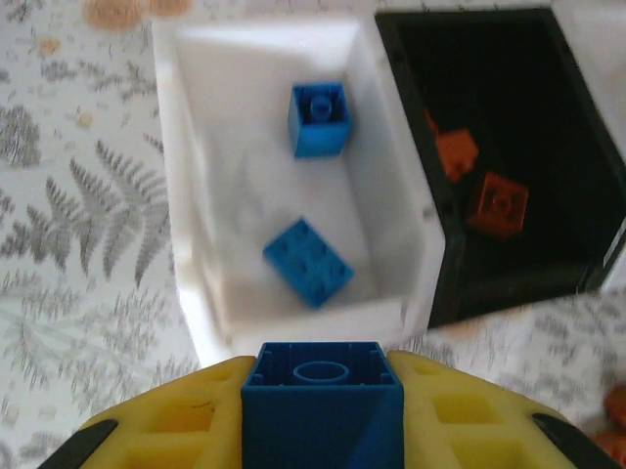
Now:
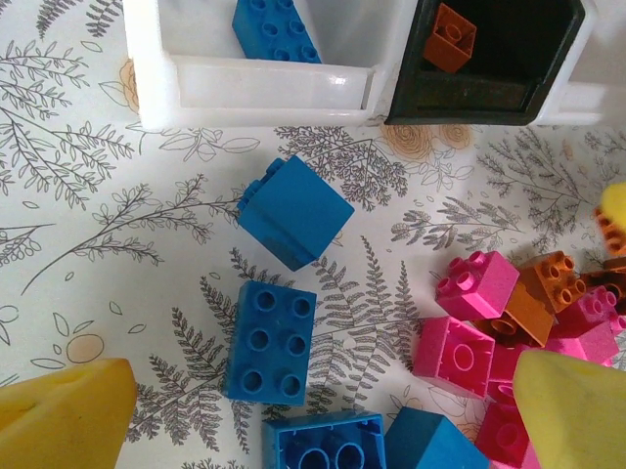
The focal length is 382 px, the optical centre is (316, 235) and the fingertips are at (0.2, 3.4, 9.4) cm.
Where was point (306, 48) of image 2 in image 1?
[335, 267]
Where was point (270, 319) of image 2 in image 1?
out of view
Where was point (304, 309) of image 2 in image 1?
out of view
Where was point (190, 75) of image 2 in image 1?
[241, 346]
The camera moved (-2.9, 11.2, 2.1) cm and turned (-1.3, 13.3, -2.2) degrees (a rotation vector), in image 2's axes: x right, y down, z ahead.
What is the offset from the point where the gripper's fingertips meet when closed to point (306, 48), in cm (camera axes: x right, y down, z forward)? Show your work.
In image 1: (335, 267)
Lens distortion: small
Corrected for the turn = (335, 267) rotated by (1.3, -13.3, 2.2) degrees = (244, 258)
Shift in y = 258 - 48 = 210 px
Pixels from centre = 258 - 235 = 23 px
Depth = (focal length · move down - pixels from centre · move ahead) / shift = (382 · 11.2 - 23 · 2.1) / 210 = (4278.4 - 48.3) / 210 = 4230.1 / 210 = 20.1 cm
Right of the camera = (x - centre x) · depth / focal length = (306 - 316) · 20.1 / 382 = -0.5 cm
Down from the camera = (y - centre y) · depth / focal length = (48 - 235) · 20.1 / 382 = -9.8 cm
Offset = (right, down, depth) - fingertips = (-0.5, -9.8, 20.1) - (0.2, 3.4, 9.4) = (-0.7, -13.2, 10.7) cm
Between the fingers? no
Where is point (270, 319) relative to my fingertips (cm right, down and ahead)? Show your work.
In image 1: out of view, so can't triangulate
Depth ≈ 16.0 cm
Right of the camera = (x - centre x) · depth / focal length = (270 - 316) · 16.0 / 382 = -1.9 cm
Down from the camera = (y - centre y) · depth / focal length = (319 - 235) · 16.0 / 382 = 3.5 cm
Offset = (right, down, depth) - fingertips = (-1.9, 3.5, 16.0) - (0.2, 3.4, 9.4) = (-2.1, 0.1, 6.6) cm
Between the fingers? no
